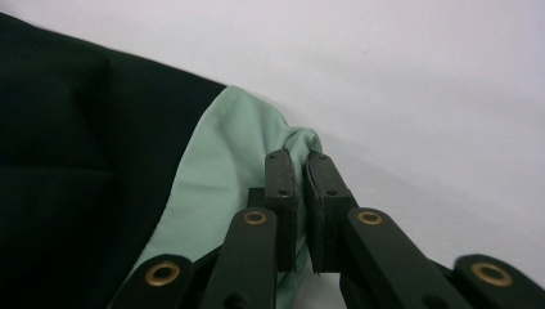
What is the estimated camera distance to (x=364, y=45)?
0.502 feet

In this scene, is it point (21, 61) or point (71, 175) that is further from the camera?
point (21, 61)

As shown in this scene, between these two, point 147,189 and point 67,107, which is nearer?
point 147,189

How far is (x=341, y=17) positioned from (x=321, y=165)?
115 mm

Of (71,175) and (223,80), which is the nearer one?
(71,175)

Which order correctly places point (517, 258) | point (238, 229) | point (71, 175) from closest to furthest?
1. point (238, 229)
2. point (517, 258)
3. point (71, 175)

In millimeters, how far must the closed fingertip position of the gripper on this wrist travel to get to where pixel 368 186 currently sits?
33

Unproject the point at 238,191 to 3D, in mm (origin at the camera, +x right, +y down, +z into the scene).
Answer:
(-13, 14, 110)

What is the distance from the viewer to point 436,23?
0.155 metres

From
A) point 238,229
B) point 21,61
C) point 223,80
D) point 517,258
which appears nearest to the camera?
point 238,229

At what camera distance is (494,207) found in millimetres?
108

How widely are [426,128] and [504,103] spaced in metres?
0.039

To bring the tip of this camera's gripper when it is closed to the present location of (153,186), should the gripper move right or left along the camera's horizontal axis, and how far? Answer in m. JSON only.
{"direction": "left", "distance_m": 0.066}

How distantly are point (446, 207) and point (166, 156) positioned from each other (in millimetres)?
128

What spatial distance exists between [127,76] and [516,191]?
20.2 centimetres

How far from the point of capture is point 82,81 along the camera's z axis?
0.167 metres

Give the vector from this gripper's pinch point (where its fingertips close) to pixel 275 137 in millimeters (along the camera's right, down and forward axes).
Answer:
(-7, -16, 8)

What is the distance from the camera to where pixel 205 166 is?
0.408ft

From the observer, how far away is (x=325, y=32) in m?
0.161

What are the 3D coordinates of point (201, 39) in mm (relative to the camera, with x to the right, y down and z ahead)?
(-43, -71, 171)

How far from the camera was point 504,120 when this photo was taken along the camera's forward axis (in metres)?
0.124

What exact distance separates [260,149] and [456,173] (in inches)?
3.26

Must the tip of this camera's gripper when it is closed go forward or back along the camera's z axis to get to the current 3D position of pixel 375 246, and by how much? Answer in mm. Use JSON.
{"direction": "back", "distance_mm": 52}

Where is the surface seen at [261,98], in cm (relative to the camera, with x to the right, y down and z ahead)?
(-0.5, -2.8, 13.8)

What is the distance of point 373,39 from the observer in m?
0.155

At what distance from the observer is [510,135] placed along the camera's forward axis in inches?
4.73

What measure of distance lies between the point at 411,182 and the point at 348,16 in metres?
0.107
